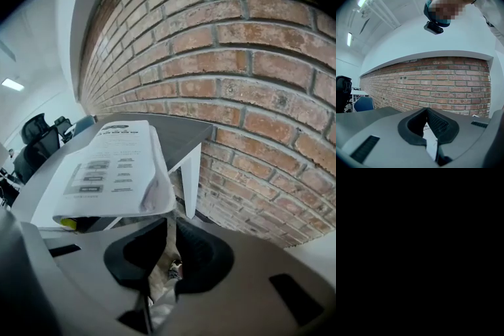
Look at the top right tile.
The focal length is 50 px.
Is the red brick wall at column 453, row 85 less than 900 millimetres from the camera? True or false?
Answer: true
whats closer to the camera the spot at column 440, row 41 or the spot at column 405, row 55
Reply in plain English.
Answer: The spot at column 440, row 41 is nearer the lens.
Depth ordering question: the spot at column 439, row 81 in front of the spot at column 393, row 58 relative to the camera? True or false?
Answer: true
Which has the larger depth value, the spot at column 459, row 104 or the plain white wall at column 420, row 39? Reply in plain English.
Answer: Probably the plain white wall at column 420, row 39.
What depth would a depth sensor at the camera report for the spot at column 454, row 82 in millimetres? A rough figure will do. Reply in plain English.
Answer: Somewhere near 440 millimetres.
